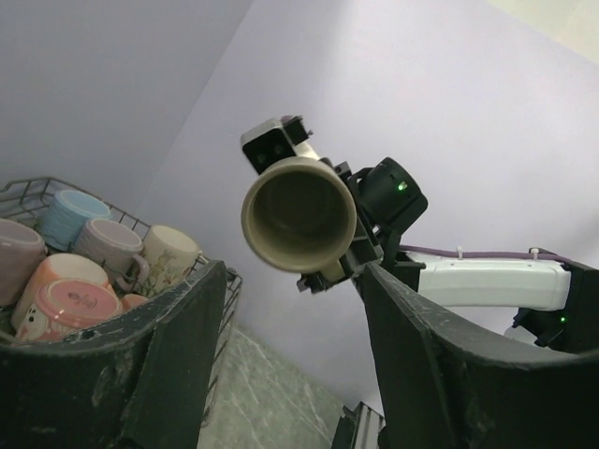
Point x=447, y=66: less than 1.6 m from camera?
yes
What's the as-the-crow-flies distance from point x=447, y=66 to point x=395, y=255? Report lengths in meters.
0.570
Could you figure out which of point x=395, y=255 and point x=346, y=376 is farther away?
point x=346, y=376
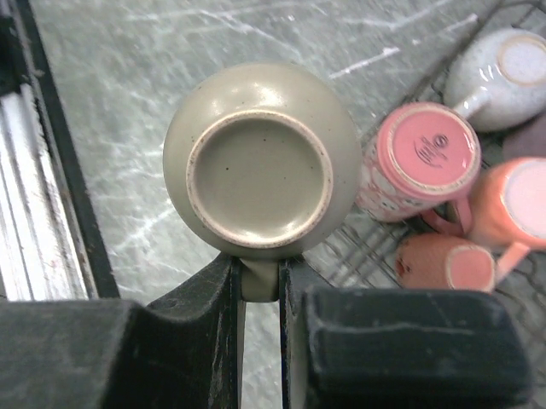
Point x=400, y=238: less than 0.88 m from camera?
yes
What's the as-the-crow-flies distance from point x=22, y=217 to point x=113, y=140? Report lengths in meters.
0.144
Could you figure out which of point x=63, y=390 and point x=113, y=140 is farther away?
point x=113, y=140
